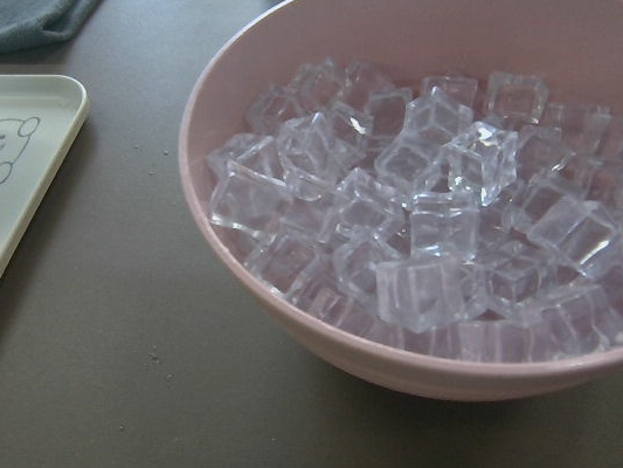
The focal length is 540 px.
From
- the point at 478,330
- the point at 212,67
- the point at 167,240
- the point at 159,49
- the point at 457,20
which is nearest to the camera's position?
the point at 478,330

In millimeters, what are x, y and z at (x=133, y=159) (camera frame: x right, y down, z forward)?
(-109, -45, 334)

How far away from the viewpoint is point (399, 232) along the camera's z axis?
212 mm

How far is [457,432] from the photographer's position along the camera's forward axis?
0.22 m

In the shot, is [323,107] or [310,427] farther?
[323,107]

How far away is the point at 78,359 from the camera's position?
25.4 centimetres

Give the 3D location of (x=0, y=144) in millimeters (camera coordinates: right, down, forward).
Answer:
(-200, -58, 349)

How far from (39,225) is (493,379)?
0.27m

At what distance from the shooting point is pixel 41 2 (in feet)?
1.44

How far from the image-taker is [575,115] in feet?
0.80

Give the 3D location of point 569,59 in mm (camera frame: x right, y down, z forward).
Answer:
(121, -82, 257)

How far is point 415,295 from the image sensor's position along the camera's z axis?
186 millimetres

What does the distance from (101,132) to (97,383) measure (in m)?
0.17

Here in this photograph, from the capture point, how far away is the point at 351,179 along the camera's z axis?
215 millimetres

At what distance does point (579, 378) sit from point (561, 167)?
0.365 feet

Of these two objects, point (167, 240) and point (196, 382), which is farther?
point (167, 240)

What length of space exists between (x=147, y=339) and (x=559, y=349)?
0.18m

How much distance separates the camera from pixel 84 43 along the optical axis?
41.4 centimetres

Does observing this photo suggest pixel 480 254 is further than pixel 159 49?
No

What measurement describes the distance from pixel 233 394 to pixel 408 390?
0.10m

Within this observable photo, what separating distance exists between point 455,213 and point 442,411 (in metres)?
0.08

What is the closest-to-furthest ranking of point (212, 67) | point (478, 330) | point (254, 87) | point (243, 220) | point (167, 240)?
point (478, 330) → point (243, 220) → point (212, 67) → point (254, 87) → point (167, 240)

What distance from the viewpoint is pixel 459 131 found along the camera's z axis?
0.23m
